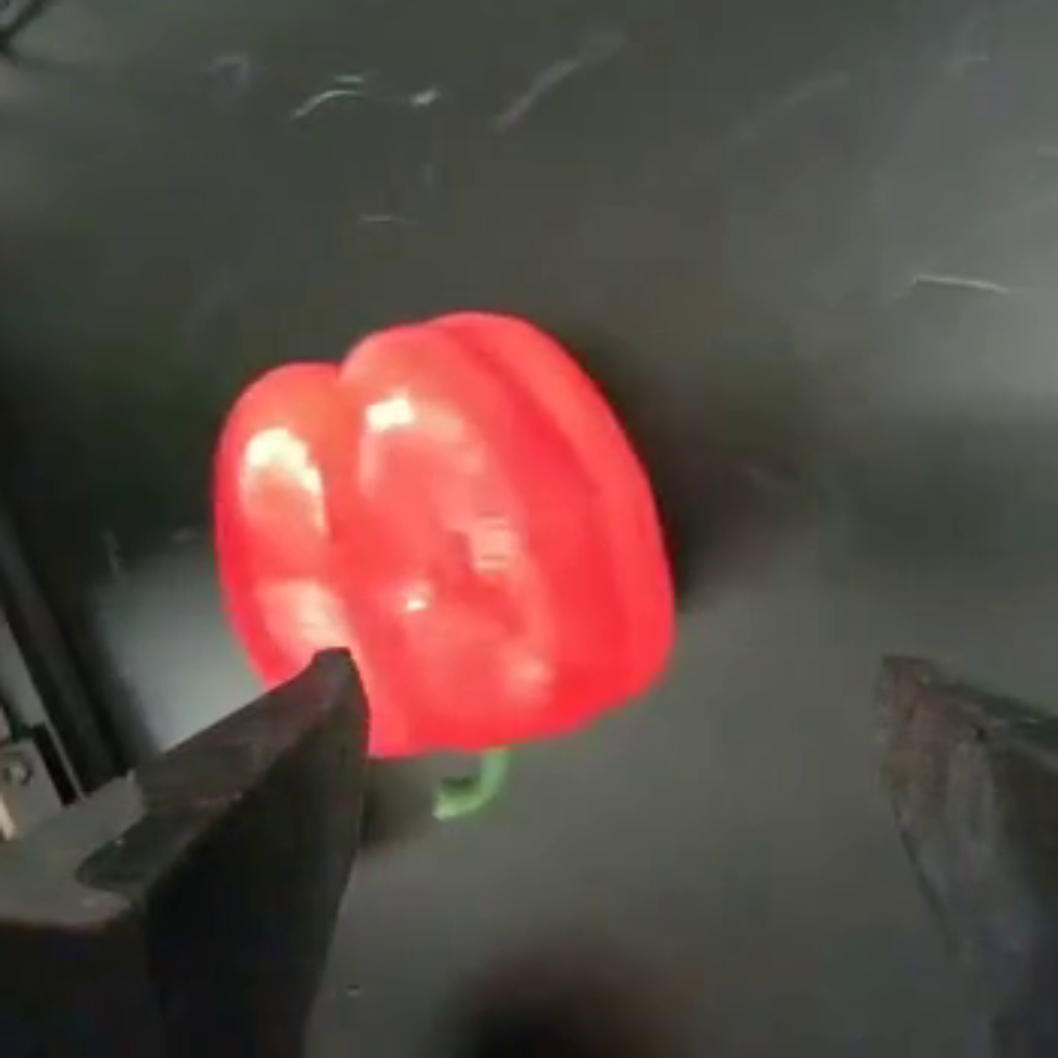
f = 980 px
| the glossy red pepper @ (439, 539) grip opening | 8.0 cm |
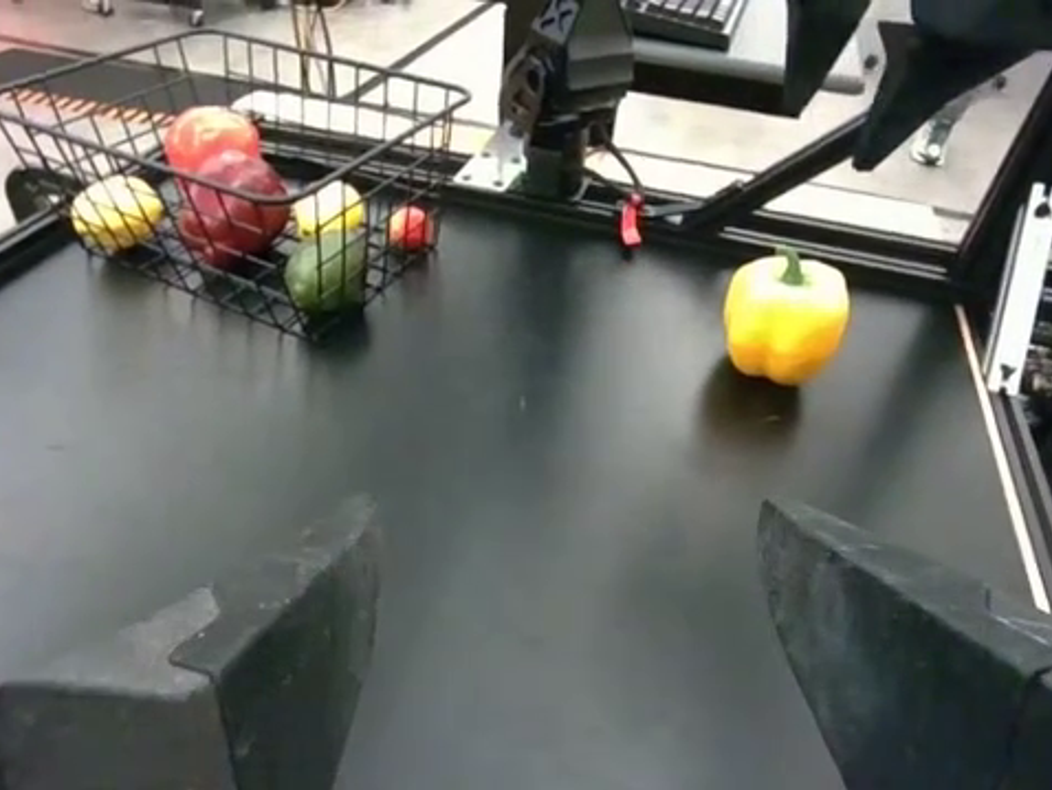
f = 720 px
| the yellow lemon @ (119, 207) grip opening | 6.7 cm |
